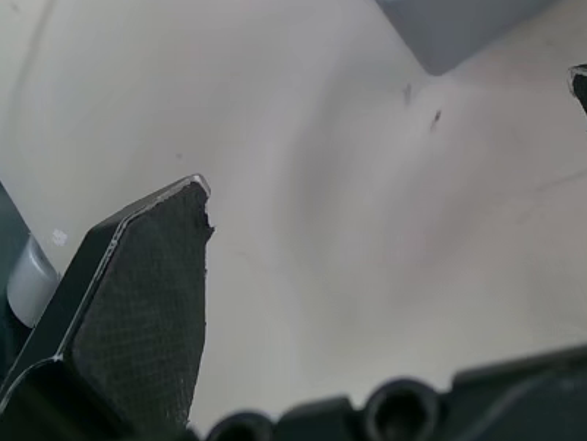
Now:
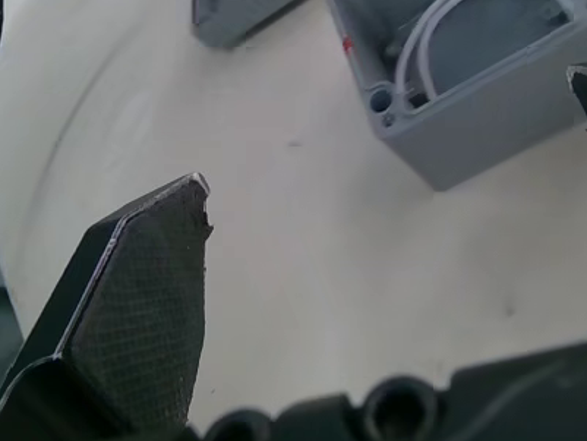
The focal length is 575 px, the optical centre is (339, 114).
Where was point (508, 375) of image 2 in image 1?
on the gripper
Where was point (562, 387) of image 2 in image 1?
on the gripper
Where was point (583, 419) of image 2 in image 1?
on the gripper
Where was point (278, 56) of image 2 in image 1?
out of view
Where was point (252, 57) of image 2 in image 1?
out of view
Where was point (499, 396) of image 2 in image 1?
on the gripper
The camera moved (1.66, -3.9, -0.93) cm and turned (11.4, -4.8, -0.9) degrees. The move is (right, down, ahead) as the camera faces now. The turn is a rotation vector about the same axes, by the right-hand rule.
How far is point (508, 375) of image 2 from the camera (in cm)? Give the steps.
Same point in image 1: it moves with the camera, so can't triangulate
Depth: about 4.9 cm
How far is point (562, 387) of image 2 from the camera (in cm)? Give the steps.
Same point in image 1: it moves with the camera, so can't triangulate
Depth: about 4.7 cm
